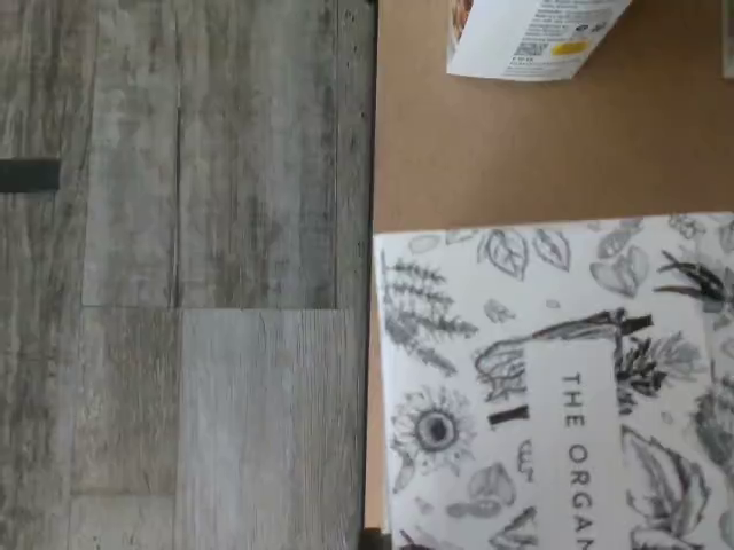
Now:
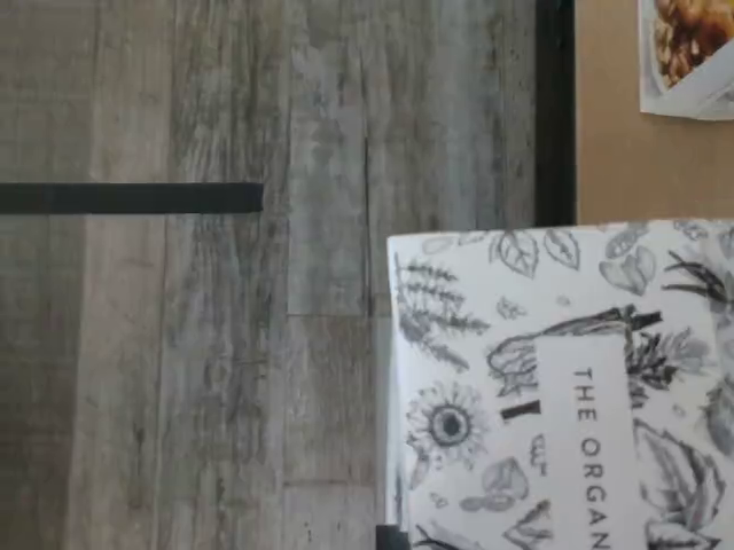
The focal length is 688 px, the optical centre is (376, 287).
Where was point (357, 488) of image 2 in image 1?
[153, 498]
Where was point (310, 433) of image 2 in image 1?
[103, 437]
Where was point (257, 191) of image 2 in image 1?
[54, 168]
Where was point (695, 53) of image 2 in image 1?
out of view
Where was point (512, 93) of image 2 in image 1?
[346, 59]
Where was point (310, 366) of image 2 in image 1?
[106, 362]
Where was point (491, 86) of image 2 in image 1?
[323, 51]
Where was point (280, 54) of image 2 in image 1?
[86, 17]
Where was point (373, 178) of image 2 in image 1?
[186, 153]
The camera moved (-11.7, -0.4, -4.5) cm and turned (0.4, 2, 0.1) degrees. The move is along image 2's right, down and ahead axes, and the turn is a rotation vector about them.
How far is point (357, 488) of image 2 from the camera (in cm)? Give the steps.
Same point in image 1: (153, 498)
Lens distortion: small
Corrected for the turn = (153, 498) rotated by (-0.4, -2, -0.1) degrees = (126, 506)
Disparity in x = 126 − 357 = -231 px
Pixels from centre = 126 − 376 = -250 px
Depth = (focal length × move right − pixels from centre × move ahead) ÷ disparity = (688 × (-11.7) − (-250) × (-4.5)) ÷ (-231) = (-8049.6 − 1125) ÷ (-231) = -9174.6 ÷ (-231) = 39.7 cm
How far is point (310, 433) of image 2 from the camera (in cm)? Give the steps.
Same point in image 1: (103, 437)
Lens distortion: small
Corrected for the turn = (103, 437) rotated by (-0.4, -2, -0.1) degrees = (75, 445)
Disparity in x = 75 − 310 = -235 px
Pixels from centre = 75 − 376 = -301 px
Depth = (focal length × move right − pixels from centre × move ahead) ÷ disparity = (688 × (-11.7) − (-301) × (-4.5)) ÷ (-235) = (-8049.6 − 1354.5) ÷ (-235) = -9404.1 ÷ (-235) = 40.0 cm
